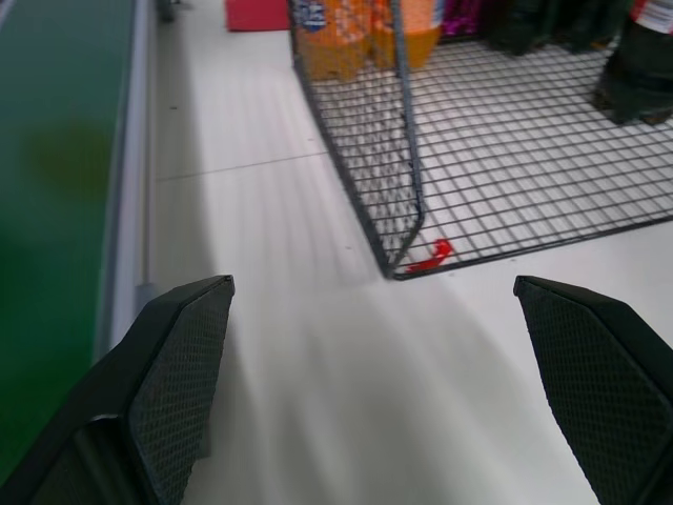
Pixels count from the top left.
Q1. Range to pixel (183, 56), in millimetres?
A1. Maybe 404 mm.

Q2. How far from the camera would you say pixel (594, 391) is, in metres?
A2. That's 0.072 m.

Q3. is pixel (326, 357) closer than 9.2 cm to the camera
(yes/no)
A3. No.

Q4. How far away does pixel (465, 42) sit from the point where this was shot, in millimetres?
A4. Roughly 414 mm from the viewpoint.

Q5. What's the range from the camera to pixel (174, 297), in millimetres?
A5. Roughly 82 mm from the viewpoint.

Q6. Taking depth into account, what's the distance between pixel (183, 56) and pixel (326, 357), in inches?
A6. Best guess: 13.7 in.

